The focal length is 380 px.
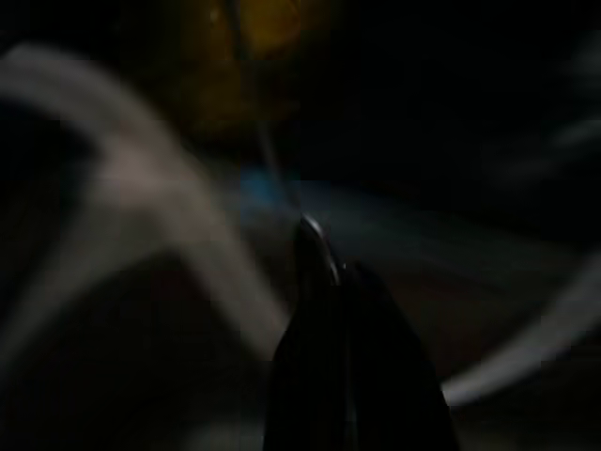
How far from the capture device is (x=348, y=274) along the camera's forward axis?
0.288 feet

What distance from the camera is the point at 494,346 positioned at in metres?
0.237

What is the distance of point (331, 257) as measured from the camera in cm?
9.4

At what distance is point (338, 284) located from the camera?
0.087 meters
